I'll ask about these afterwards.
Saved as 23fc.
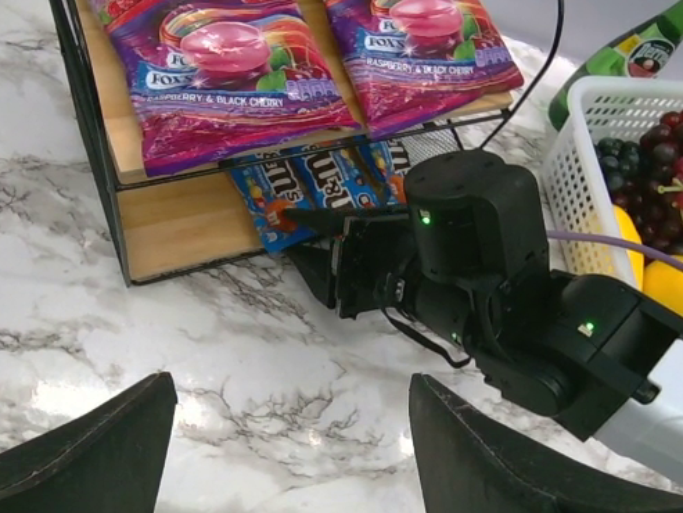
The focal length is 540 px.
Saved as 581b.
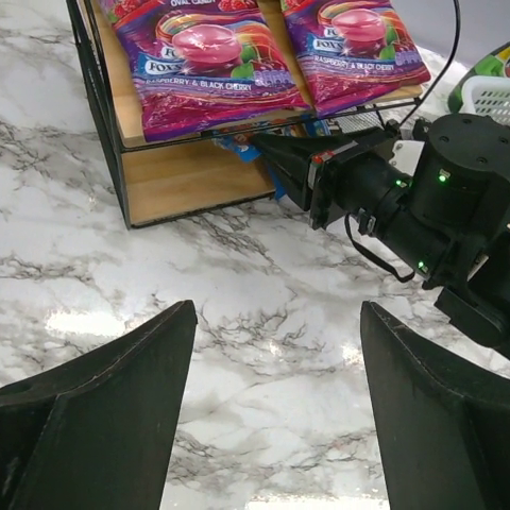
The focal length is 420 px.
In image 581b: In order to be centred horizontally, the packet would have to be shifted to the left.
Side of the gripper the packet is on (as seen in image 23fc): left
